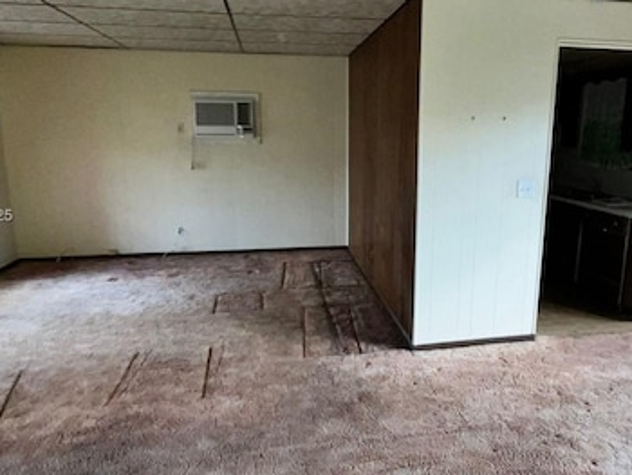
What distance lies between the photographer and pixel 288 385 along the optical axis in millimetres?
2949

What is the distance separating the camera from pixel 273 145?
227 inches

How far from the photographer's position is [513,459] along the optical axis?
2.22 m

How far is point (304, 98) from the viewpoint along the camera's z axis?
565 centimetres

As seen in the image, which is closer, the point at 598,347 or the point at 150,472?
the point at 150,472

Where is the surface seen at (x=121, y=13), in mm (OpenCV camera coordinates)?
(-1432, -1686, 3728)

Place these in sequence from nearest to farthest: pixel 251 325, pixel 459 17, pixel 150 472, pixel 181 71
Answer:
1. pixel 150 472
2. pixel 459 17
3. pixel 251 325
4. pixel 181 71

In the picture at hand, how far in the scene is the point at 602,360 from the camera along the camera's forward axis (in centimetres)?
310

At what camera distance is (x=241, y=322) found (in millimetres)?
3899

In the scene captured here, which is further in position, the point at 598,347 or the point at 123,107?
the point at 123,107

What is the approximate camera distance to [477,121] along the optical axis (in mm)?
3040

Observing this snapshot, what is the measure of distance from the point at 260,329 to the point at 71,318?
5.08 ft

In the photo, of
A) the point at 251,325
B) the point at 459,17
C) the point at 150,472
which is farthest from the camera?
the point at 251,325

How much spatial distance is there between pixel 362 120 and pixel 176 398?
3.15 meters

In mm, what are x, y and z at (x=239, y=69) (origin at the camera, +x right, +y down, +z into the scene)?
(-837, -1906, 5519)

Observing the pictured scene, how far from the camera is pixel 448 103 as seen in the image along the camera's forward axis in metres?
2.98

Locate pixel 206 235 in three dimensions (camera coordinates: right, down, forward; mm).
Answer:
(-1267, -37, 5958)

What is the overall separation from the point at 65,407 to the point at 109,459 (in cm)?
61

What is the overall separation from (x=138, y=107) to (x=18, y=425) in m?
3.77

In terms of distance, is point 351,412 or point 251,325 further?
point 251,325

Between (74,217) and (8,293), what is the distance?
1.28m

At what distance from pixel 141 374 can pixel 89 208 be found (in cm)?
325

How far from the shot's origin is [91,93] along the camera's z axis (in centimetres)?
548
